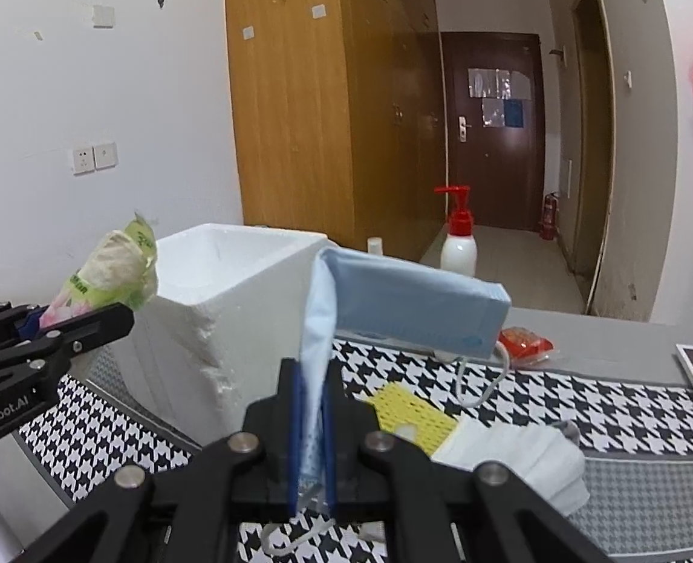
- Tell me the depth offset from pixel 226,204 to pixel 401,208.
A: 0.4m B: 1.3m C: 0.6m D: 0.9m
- C
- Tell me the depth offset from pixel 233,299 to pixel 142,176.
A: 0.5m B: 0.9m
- B
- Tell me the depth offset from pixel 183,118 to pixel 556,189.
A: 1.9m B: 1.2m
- A
